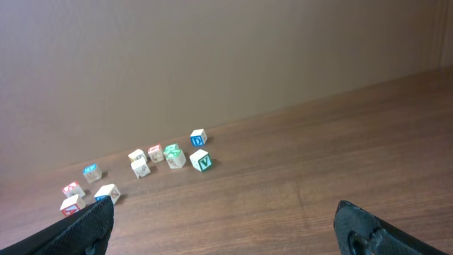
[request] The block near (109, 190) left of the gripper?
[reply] yep
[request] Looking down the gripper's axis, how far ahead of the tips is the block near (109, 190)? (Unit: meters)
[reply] 0.276m or so.
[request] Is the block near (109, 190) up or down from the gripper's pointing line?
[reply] Move down.
